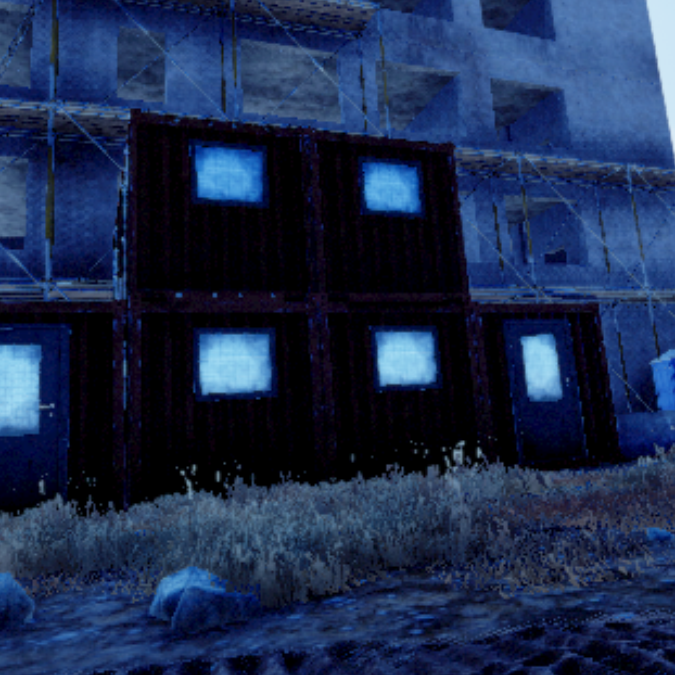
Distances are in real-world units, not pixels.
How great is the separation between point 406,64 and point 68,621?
20.0 metres

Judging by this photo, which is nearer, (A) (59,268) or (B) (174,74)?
(A) (59,268)

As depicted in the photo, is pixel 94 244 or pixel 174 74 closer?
pixel 94 244

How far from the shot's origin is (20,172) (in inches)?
730

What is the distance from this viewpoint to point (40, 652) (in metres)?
2.77

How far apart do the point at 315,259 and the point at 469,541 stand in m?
6.36

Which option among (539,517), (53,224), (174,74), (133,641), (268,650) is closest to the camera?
(268,650)

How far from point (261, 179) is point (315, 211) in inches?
35.0

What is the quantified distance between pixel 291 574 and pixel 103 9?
59.6 ft

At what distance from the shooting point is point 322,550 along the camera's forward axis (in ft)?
12.3

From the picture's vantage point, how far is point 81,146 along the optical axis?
17.0 meters

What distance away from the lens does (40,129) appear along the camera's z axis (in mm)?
16752

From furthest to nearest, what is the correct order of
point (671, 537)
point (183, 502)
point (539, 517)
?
point (183, 502)
point (539, 517)
point (671, 537)

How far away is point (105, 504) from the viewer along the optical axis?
8521mm

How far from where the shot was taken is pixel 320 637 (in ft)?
8.46

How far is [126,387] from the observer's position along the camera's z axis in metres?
9.56

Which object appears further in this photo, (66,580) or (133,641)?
(66,580)

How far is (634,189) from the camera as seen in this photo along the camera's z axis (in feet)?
73.3

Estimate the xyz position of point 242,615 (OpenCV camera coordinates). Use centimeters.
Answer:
(-37, 111, 296)

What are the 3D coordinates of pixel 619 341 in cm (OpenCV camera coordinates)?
(884, 6, 2107)

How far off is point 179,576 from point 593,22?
25597mm

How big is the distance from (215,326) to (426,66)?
14.7m

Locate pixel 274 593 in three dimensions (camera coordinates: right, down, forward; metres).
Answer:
(-0.27, 1.13, 3.26)
